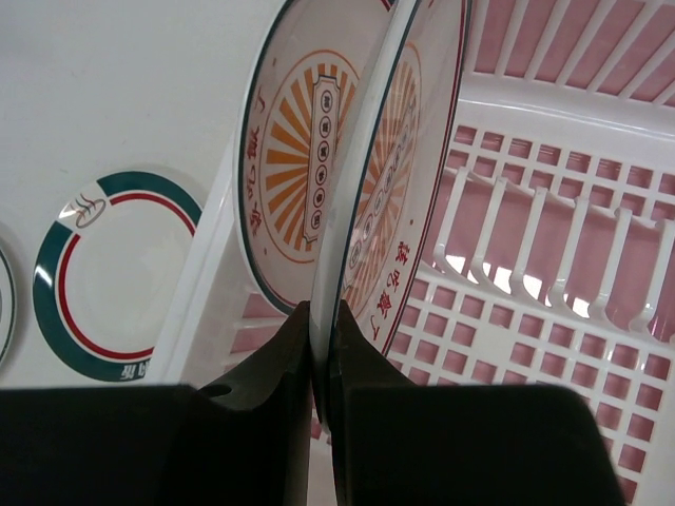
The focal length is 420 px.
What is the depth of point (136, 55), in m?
0.387
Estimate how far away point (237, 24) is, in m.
0.366
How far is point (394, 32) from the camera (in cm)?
10.3
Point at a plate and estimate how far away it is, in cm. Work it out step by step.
Location: (113, 250)
Edges: (72, 368), (141, 171)
Size in pixels = √((141 − 72)² + (368 − 171)²) = 209 px
Physical size ≈ 17.4 cm
Depth = focal length × physical size / size in pixels = 420 × 17.4 / 209 = 35.0 cm
